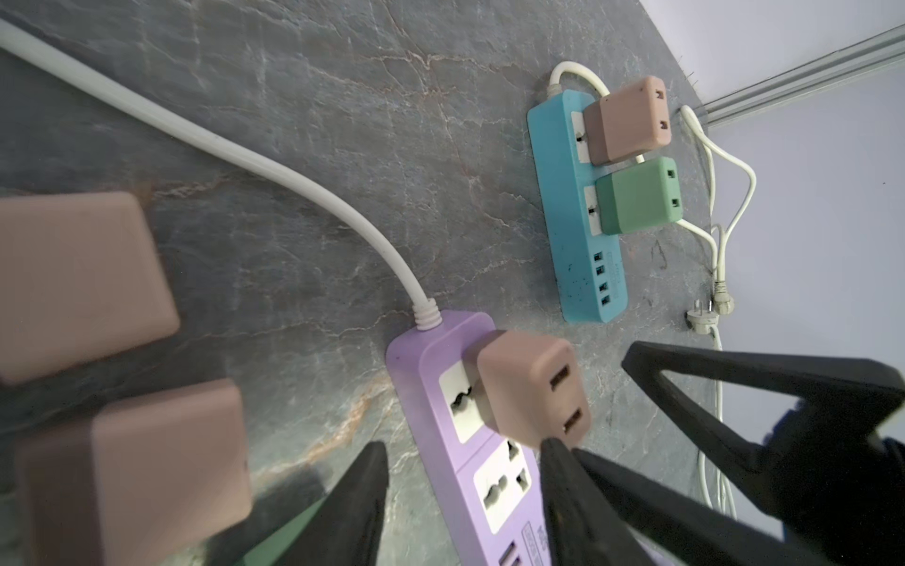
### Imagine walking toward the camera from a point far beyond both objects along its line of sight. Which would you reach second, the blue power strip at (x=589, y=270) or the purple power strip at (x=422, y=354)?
the purple power strip

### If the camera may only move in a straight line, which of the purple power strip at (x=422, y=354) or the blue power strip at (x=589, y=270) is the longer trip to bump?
the blue power strip

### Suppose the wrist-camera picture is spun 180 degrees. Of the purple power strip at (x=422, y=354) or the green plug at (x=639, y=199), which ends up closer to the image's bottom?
the green plug

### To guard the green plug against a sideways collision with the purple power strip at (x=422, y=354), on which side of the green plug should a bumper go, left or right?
left

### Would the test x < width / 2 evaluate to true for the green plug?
no

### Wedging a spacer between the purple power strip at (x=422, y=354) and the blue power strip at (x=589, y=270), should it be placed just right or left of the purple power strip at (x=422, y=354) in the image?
right

